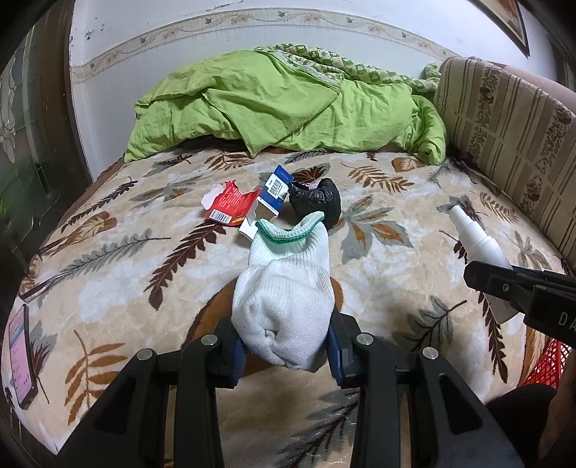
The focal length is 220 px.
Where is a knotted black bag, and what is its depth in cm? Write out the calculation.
Location: (317, 200)
Opposite edges: (292, 206), (340, 203)
Span in the image = sqrt((340 - 292)**2 + (206 - 203)**2) = 48 px
Physical span ~ 6.4 cm
Distance = focal length * physical span / span in the image = 220 * 6.4 / 48 = 29.3 cm
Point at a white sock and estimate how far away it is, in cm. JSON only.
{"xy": [284, 306], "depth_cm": 8.0}
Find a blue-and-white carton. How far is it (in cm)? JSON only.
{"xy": [270, 198], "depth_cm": 28.1}
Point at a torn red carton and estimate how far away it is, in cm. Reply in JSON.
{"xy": [230, 207], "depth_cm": 32.3}
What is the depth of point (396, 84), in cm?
58.2
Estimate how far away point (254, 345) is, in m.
0.08
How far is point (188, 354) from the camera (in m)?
0.07
